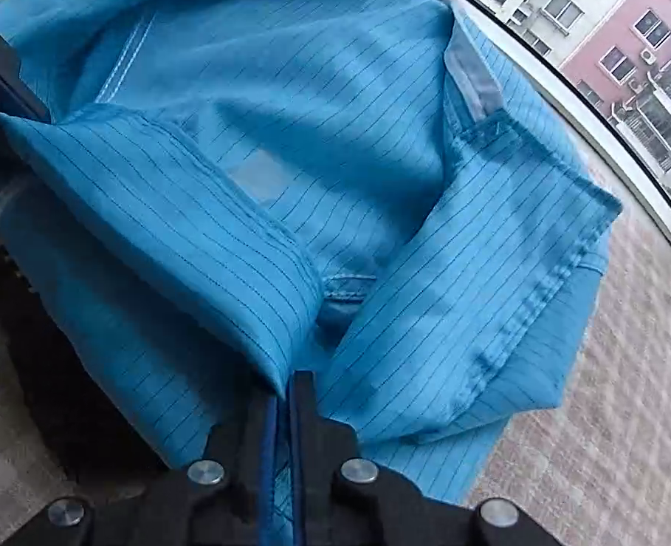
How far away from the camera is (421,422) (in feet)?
0.406

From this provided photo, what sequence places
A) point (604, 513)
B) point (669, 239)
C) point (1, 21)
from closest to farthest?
point (1, 21) < point (604, 513) < point (669, 239)

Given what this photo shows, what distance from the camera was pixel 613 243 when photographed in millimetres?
417

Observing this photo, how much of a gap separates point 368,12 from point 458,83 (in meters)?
0.047

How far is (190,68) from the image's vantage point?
14.0cm

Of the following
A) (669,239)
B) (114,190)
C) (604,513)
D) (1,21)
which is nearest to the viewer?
(114,190)

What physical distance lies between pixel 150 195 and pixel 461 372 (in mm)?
101

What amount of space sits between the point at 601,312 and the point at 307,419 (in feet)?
1.180

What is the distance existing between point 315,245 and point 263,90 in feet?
0.180

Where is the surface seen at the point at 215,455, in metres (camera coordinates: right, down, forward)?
(-0.023, 0.037, 0.085)

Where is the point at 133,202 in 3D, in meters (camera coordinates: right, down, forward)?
(-0.050, -0.018, 0.104)

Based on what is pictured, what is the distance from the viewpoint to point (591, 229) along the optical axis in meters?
0.171

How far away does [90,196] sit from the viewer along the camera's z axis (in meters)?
0.101

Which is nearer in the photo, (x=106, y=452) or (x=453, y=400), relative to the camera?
(x=453, y=400)

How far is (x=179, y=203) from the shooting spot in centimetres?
10.9

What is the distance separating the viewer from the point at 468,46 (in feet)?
0.590

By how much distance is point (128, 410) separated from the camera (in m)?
0.116

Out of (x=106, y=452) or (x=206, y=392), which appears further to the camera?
(x=106, y=452)

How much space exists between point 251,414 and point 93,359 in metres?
0.054

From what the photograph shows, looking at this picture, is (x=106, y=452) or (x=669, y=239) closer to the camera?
(x=106, y=452)

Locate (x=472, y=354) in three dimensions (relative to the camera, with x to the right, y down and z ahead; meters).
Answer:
(0.043, 0.025, 0.135)

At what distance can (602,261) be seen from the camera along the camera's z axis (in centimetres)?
17.6

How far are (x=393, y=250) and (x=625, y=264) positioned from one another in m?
0.389
